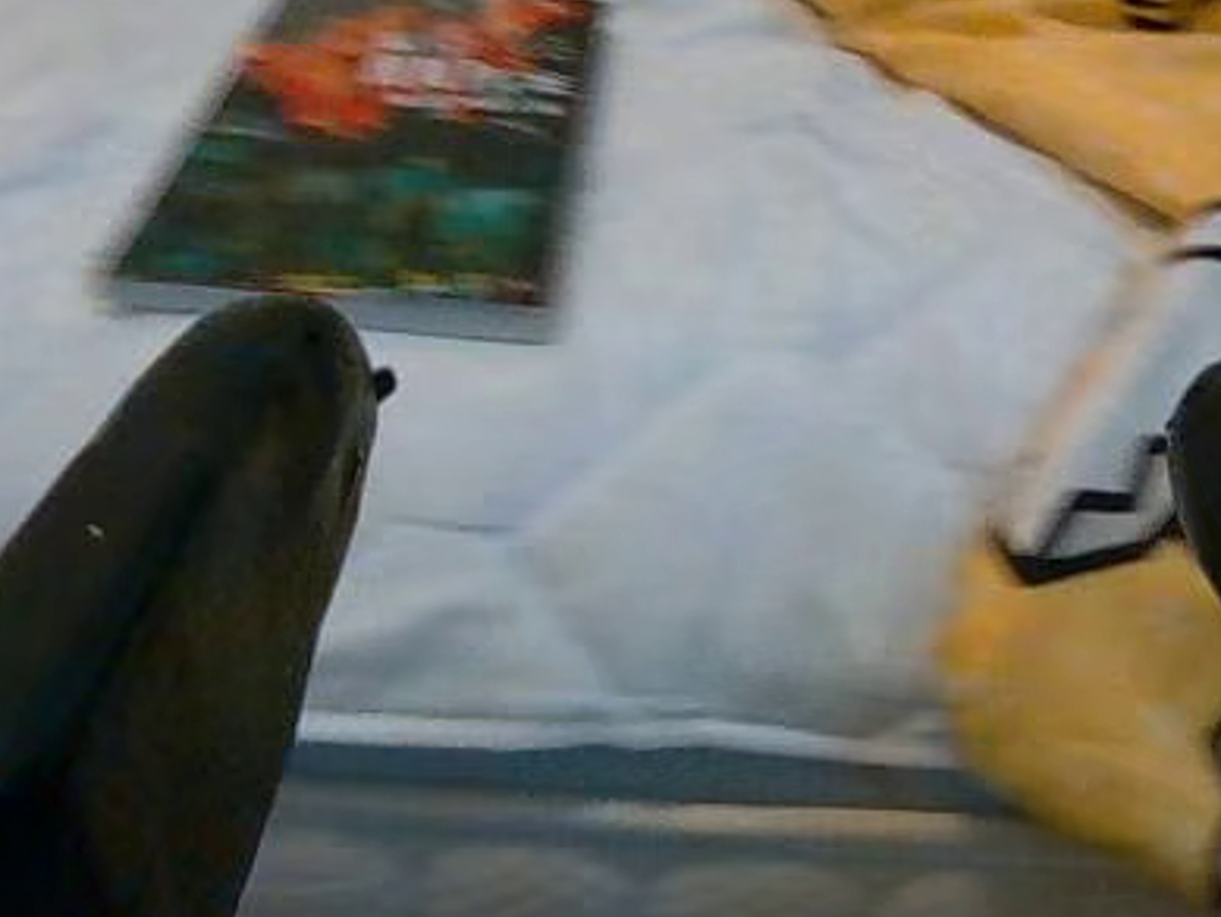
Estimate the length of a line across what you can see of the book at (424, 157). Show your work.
True size ~ 14.3 cm
Edge pixels: (189, 136), (579, 172)
Size in the image = sqrt((579 - 189)**2 + (172 - 136)**2) = 392 px
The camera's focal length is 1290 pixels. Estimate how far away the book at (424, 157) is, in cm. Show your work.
Distance from the camera = focal length * true size / size in the image = 1290 * 14.3 / 392 = 47.1 cm
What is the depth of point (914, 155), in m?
0.475
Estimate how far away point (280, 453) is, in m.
0.085
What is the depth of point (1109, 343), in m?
0.384
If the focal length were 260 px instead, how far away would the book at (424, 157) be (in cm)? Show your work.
Distance from the camera = focal length * true size / size in the image = 260 * 14.3 / 392 = 9.5 cm
